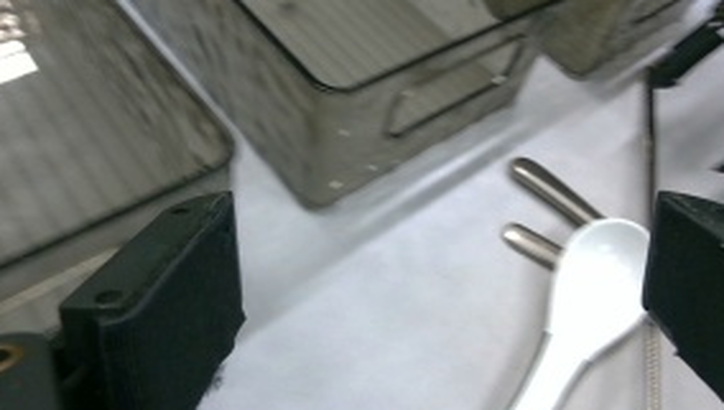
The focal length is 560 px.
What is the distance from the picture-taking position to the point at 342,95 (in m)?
0.192

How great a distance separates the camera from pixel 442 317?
9.13 inches

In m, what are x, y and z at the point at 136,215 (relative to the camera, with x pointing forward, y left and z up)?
(0.151, 0.059, -0.003)

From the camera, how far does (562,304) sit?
241mm

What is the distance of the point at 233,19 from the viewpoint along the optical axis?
219 mm

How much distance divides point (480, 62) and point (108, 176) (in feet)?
0.557

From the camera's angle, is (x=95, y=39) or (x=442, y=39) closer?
(x=95, y=39)

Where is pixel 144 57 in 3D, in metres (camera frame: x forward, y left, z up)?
(0.198, 0.076, 0.052)

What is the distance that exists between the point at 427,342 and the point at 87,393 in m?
0.172

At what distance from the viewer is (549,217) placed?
0.270 meters

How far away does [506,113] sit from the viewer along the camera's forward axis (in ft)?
1.013

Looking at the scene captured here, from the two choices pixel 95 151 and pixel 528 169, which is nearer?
pixel 95 151

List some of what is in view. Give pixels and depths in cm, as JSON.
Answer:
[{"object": "white ceramic spoon", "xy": [574, 324], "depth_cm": 23.7}]

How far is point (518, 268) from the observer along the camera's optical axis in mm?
251

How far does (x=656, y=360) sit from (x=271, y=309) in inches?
6.52

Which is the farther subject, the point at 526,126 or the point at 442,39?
the point at 442,39

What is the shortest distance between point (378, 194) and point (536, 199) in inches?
3.21

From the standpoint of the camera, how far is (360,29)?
327mm
